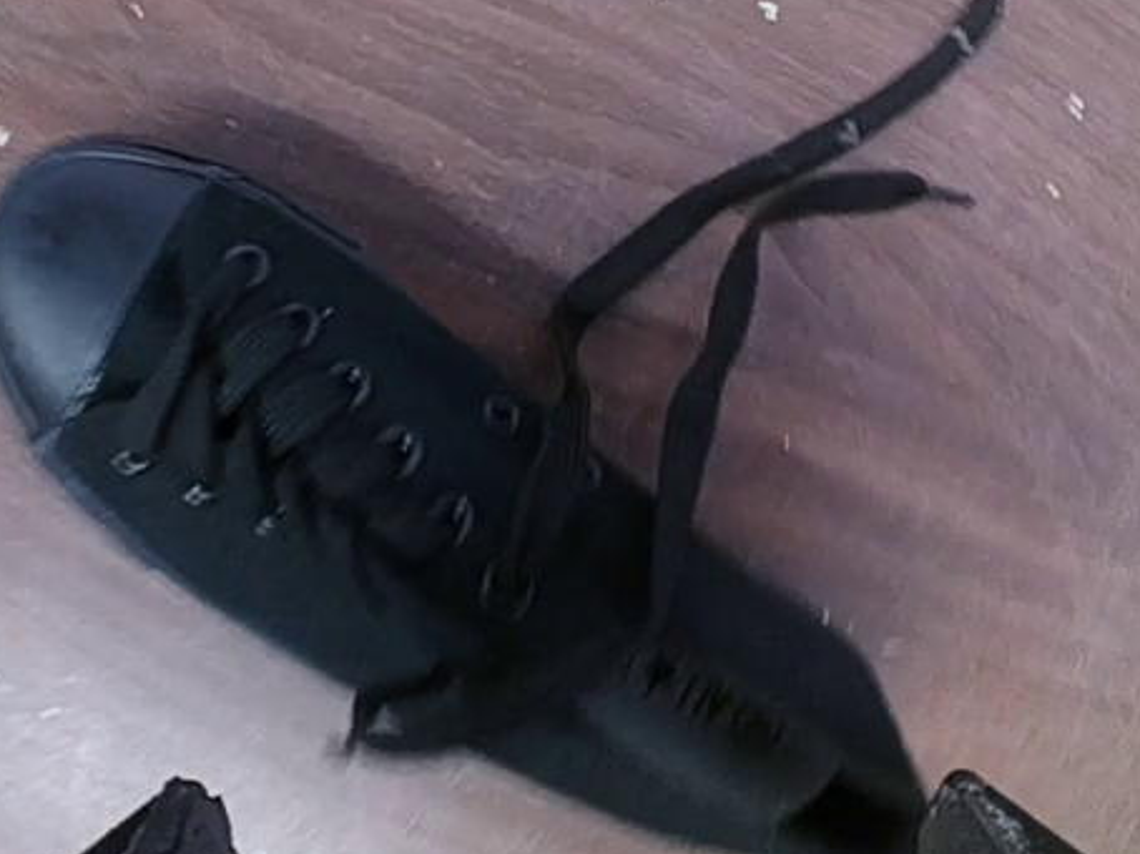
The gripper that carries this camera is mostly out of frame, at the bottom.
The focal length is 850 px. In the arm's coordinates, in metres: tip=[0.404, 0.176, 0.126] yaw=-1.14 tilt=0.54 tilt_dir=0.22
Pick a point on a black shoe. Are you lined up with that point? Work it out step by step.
Black shoe: pixel (272, 423)
Where the gripper would land: (529, 697)
Offset right in the picture: about -0.051 m
Offset up in the picture: about 0.055 m
Picture right, in the arm's axes = (cos(yaw), sin(yaw)) = (cos(-1.14), sin(-1.14)) = (0.418, -0.909)
Picture up, in the arm's axes = (-sin(yaw), cos(yaw)) = (0.909, 0.418)
Move = offset right * picture right + offset up * picture up = -0.051 * (0.418, -0.909) + 0.055 * (0.909, 0.418) = (0.029, 0.069) m
Goal = tip + move = (0.404, 0.176) + (0.029, 0.069) = (0.433, 0.245) m
Length of the move = sqrt(0.029^2 + 0.069^2) = 0.075 m
Lined up (within 0.02 m)? 0.075 >= 0.02, so no
